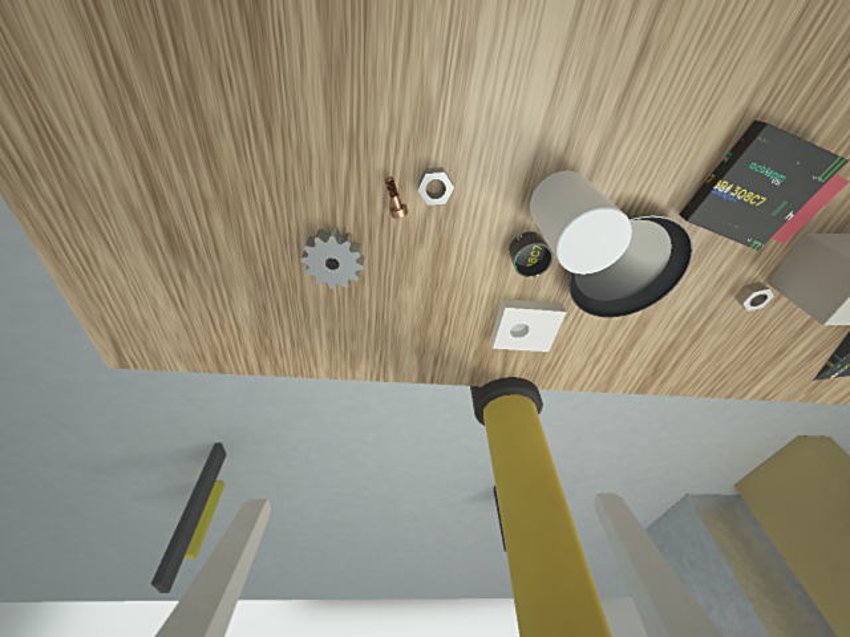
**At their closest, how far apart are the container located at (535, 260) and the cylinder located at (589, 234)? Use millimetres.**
7

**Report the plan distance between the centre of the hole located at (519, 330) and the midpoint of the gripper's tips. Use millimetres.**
194

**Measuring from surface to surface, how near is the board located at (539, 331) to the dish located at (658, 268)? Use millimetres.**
14

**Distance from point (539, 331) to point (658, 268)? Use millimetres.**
129

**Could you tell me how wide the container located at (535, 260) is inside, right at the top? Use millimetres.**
32

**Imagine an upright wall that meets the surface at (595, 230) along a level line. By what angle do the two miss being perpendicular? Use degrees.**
0

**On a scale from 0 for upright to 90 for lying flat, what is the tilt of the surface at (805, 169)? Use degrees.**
81

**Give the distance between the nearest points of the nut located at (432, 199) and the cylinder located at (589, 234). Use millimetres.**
71

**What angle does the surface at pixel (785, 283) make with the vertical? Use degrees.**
0

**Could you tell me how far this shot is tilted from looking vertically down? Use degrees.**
39

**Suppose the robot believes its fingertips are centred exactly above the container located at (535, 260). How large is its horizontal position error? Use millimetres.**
125

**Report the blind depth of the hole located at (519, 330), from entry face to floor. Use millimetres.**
11

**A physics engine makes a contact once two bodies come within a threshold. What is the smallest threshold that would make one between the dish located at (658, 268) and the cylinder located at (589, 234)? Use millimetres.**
14

